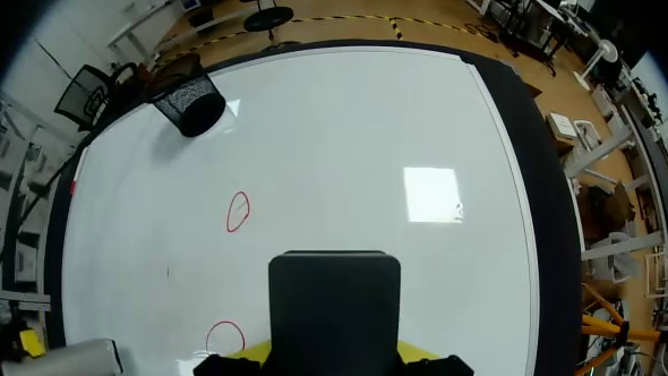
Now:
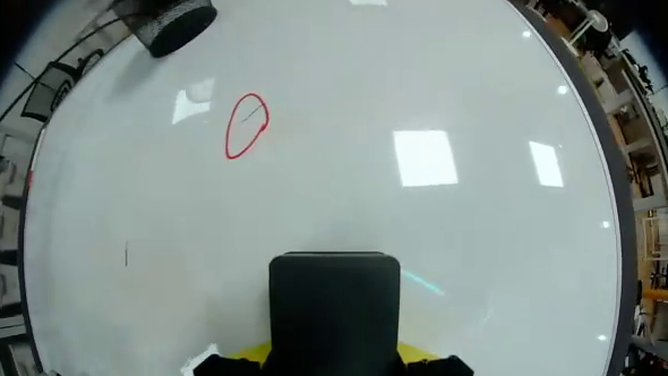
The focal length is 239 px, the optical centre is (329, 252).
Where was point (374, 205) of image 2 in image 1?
hidden
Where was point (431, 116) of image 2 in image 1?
[338, 212]
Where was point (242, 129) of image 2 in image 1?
[236, 214]
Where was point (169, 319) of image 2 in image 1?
[190, 311]
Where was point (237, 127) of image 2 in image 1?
[233, 212]
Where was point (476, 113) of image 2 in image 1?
[373, 205]
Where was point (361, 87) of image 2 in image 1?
[300, 193]
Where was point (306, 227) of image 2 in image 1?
[261, 273]
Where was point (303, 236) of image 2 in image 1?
[260, 277]
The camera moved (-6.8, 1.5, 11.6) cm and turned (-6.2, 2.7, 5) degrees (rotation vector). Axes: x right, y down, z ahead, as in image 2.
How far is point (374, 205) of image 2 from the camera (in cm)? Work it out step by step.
In image 1: hidden, so can't triangulate
Estimated depth ≈ 11.7 cm
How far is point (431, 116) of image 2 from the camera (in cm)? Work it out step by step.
In image 1: (338, 212)
Lens distortion: too large to triangulate
Estimated depth ≈ 11.6 cm
